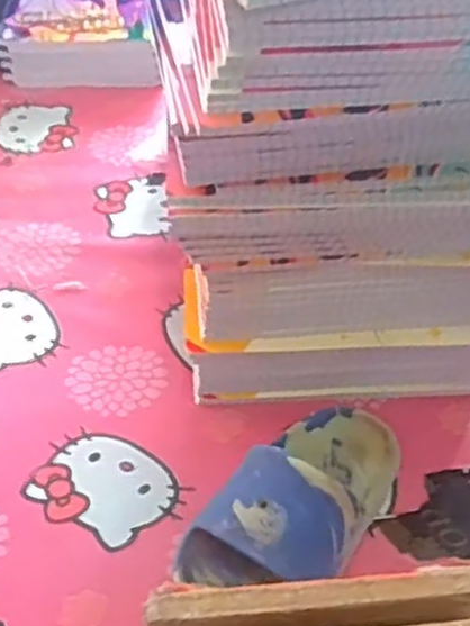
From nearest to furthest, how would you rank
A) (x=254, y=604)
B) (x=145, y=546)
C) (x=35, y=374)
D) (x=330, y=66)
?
(x=254, y=604) → (x=330, y=66) → (x=145, y=546) → (x=35, y=374)

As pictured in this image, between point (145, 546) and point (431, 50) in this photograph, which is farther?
point (145, 546)

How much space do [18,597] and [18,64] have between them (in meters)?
0.54

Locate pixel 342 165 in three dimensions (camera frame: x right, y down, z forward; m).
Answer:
(0.058, -0.079, 0.433)

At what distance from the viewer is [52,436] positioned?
51.8 cm

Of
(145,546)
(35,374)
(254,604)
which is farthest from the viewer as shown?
(35,374)

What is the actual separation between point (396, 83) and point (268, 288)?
149mm

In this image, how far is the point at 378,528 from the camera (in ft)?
1.55

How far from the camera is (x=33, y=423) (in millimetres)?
526

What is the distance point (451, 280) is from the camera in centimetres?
49.1

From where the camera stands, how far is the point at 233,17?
0.35 m

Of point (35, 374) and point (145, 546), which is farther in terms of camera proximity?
point (35, 374)

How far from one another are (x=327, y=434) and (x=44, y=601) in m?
0.20

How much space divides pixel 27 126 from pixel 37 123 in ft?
0.03

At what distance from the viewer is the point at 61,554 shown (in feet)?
1.52

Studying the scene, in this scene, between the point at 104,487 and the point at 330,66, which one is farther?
the point at 104,487

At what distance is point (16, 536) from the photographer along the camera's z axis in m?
0.47

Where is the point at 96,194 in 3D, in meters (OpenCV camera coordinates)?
(-0.118, -0.100, 0.696)

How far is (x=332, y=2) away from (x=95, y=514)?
0.31 m

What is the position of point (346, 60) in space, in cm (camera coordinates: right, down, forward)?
(5.1, -11.4, 36.5)

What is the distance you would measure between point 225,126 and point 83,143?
0.41m

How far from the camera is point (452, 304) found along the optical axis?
0.50 metres

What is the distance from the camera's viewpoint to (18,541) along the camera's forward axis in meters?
0.47
